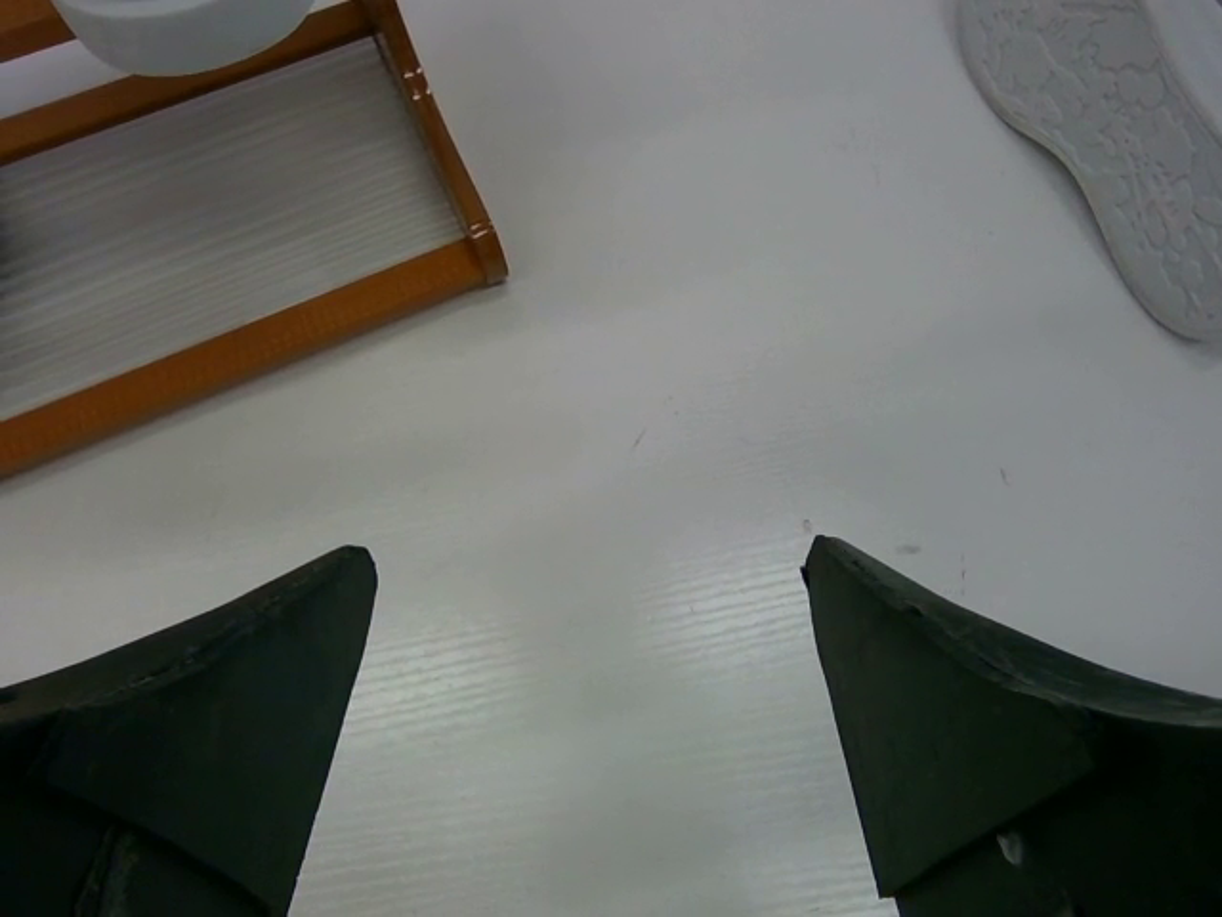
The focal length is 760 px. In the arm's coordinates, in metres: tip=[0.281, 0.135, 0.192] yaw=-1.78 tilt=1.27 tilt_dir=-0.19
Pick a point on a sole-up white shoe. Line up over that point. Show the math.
Sole-up white shoe: pixel (1110, 81)
Where the gripper would land: (622, 671)
Error right in the picture ≈ 0.222 m
Error up in the picture ≈ 0.245 m
Picture right, in the arm's axes = (cos(yaw), sin(yaw)) = (cos(-1.78), sin(-1.78)) = (-0.208, -0.978)
Picture up, in the arm's axes = (-sin(yaw), cos(yaw)) = (0.978, -0.208)
Move = error right × picture right + error up × picture up = 0.222 × (-0.208, -0.978) + 0.245 × (0.978, -0.208) = (0.193, -0.268) m
Target = tip + move = (0.281, 0.135) + (0.193, -0.268) = (0.474, -0.133) m
Length of the move = √(0.193² + (-0.268)²) = 0.330 m
Already lined up (within 0.02 m)? 0.330 ≥ 0.02, so no
